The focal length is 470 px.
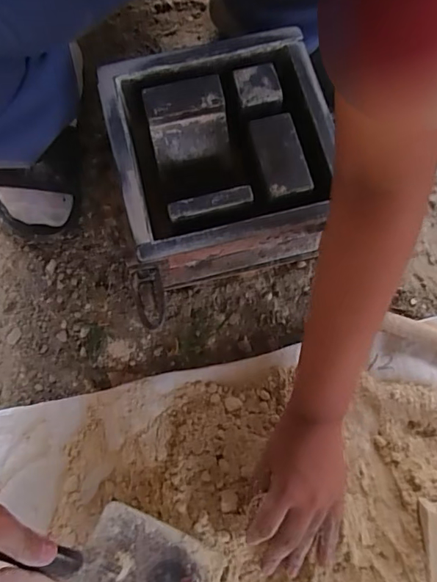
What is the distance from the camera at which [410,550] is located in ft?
1.617

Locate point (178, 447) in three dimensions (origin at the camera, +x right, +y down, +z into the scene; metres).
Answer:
(-0.045, 0.179, 0.540)

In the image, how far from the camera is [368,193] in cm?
36.5

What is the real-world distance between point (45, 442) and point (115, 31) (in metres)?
0.571

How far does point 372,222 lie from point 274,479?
0.274 m

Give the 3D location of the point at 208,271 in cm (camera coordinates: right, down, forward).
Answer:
(-1.2, -2.4, 58.8)

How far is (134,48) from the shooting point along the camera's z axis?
671 mm

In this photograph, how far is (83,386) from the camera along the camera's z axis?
0.576 m

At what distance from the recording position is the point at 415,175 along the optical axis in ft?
1.103

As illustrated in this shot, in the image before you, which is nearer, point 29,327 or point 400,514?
point 400,514

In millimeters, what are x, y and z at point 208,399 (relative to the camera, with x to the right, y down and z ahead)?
(-11, 129, 561)

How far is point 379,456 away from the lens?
0.538m

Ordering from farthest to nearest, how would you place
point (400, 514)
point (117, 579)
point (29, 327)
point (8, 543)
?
point (29, 327), point (400, 514), point (117, 579), point (8, 543)

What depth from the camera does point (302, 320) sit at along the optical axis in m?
0.591

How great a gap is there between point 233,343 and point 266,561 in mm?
235

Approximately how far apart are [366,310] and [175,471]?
0.915 feet

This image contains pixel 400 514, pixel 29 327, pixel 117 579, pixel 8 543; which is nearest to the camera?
pixel 8 543

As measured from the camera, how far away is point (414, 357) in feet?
1.818

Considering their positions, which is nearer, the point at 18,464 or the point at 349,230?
the point at 349,230

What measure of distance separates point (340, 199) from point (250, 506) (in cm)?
33.0

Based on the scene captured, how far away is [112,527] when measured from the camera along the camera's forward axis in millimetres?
469

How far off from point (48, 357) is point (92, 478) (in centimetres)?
15.5

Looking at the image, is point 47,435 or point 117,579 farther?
point 47,435
